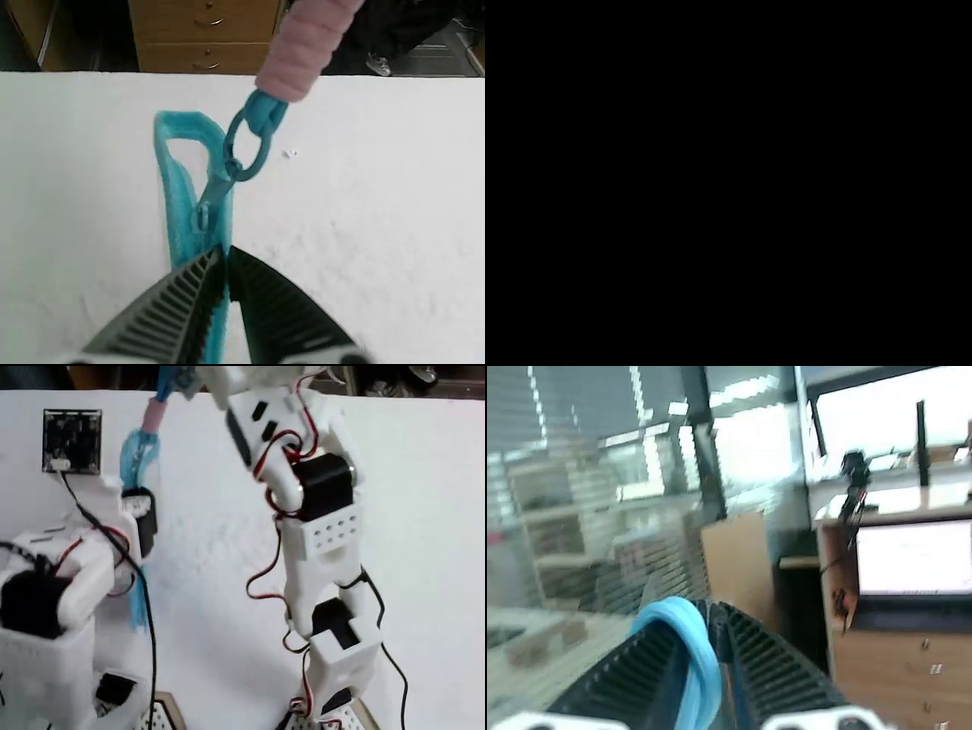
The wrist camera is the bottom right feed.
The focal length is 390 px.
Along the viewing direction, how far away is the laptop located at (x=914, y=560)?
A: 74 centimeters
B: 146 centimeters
B
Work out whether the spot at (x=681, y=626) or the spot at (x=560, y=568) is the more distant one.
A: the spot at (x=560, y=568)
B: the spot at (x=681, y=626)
A
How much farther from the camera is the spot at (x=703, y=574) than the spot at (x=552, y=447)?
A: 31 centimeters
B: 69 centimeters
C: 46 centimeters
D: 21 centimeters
C
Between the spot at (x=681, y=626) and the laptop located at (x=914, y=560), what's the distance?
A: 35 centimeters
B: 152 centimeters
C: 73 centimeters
B
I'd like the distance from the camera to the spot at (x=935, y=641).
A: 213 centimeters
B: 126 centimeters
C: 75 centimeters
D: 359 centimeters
B
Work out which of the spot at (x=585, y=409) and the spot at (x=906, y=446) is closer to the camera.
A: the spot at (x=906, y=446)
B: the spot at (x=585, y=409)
B
